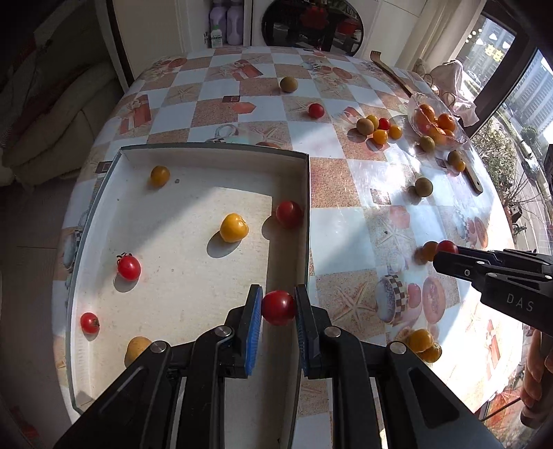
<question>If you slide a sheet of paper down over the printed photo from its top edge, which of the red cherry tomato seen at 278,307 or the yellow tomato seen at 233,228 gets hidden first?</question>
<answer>the yellow tomato</answer>
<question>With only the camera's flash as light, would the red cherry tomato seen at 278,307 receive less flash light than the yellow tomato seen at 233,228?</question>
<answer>no</answer>
